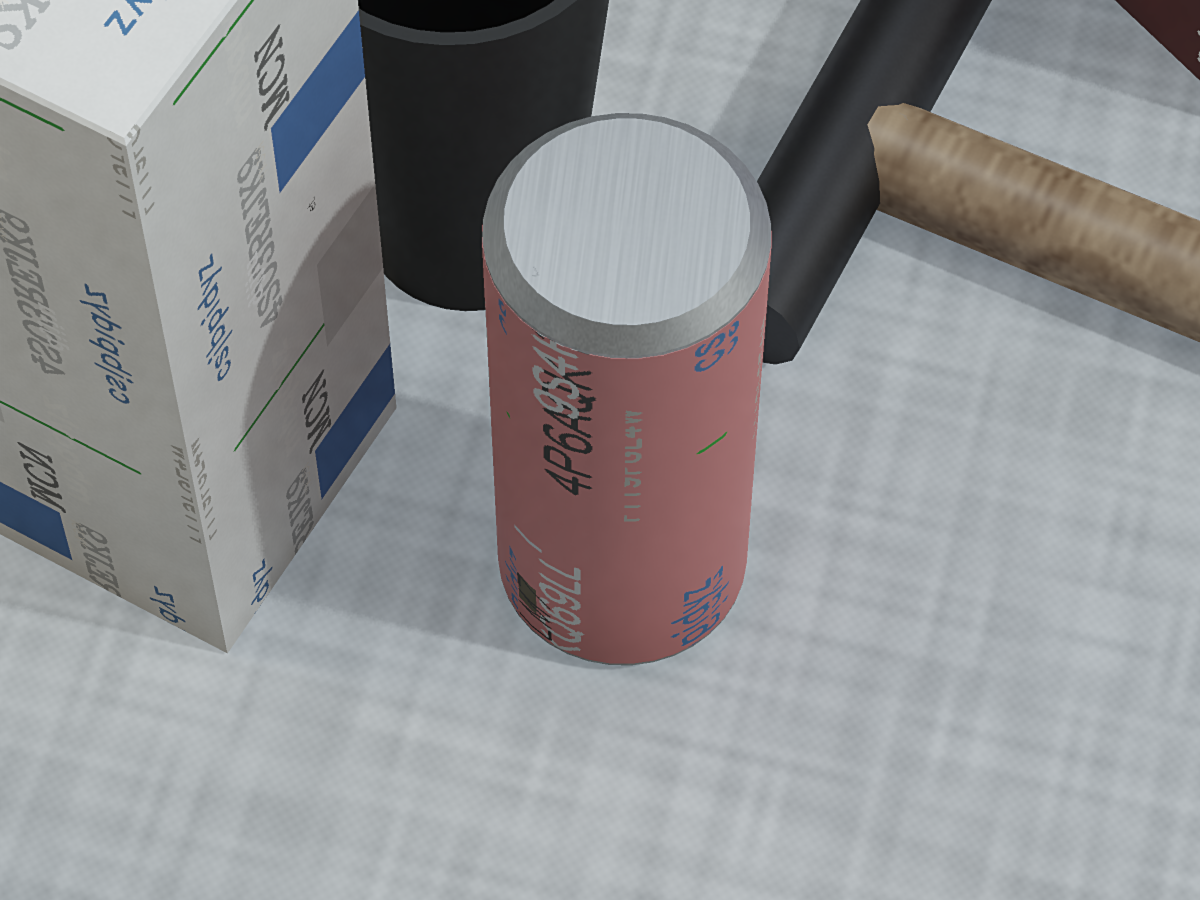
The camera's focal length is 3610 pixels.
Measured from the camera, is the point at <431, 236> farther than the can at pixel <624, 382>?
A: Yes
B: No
A
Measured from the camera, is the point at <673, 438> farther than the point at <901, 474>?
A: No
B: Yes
A
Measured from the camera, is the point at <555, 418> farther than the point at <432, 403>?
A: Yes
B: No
B
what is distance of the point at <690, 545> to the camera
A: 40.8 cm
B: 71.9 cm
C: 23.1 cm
B
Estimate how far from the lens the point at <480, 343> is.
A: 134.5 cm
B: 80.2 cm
B
